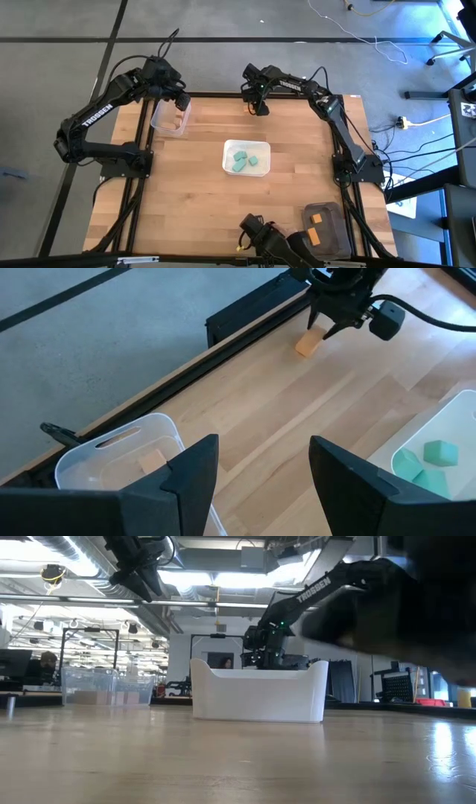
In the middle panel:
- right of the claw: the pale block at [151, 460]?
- no
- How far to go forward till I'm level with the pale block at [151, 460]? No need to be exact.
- approximately 8 inches
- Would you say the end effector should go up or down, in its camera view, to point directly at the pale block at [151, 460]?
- down
